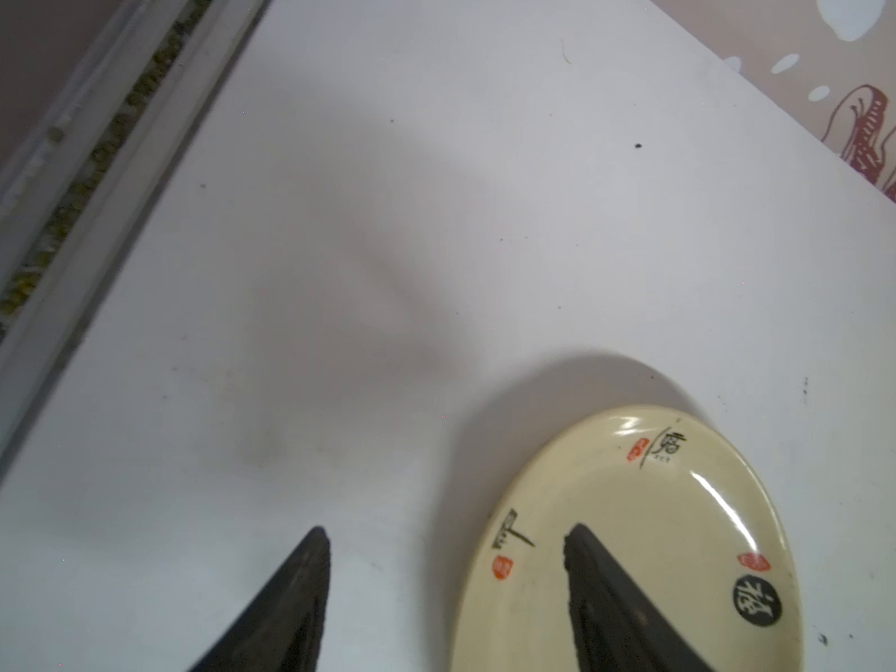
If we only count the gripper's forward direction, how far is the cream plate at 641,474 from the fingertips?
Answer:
4.8 centimeters ahead.
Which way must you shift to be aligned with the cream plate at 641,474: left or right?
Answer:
The cream plate at 641,474? right.
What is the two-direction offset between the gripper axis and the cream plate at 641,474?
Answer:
You'd move 7.8 centimeters to the right and 3.0 centimeters down.
